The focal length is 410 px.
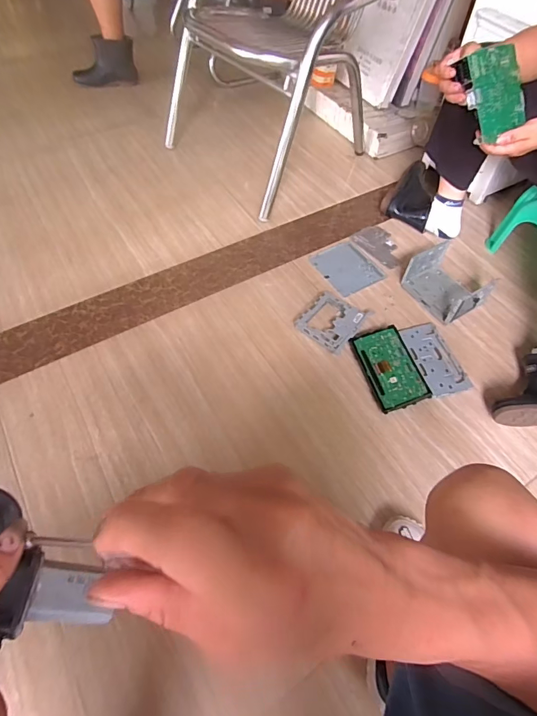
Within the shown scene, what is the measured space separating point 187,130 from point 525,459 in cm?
154.5

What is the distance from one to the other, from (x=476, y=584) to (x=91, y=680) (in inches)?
26.68

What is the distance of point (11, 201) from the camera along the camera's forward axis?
4.285 ft

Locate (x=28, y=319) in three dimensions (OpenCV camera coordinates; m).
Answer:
(-0.587, -0.096, 1.044)

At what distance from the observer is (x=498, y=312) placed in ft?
3.400

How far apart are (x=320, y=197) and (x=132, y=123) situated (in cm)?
81.4

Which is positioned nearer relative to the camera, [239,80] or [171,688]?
[171,688]

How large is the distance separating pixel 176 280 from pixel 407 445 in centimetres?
71.9

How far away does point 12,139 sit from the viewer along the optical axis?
59.22 inches

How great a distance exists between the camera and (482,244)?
3.855ft

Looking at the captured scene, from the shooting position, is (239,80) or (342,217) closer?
(342,217)

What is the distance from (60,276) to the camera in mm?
1124

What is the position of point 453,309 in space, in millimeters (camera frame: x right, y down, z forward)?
(459, -122, 984)

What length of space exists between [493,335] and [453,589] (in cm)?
93.6

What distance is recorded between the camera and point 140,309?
3.472ft

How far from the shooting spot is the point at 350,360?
958 mm

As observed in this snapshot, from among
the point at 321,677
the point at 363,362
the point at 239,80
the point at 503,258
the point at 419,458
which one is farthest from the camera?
the point at 239,80

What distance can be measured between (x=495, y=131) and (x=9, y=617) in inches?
38.27

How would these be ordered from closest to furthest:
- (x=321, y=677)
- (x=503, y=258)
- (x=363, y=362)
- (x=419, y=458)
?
(x=321, y=677) → (x=419, y=458) → (x=363, y=362) → (x=503, y=258)

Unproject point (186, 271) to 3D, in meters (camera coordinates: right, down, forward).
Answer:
(-0.223, -0.242, 1.139)

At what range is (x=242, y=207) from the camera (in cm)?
126.3

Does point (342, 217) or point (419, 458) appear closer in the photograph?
point (419, 458)

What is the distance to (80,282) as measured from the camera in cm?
111.3
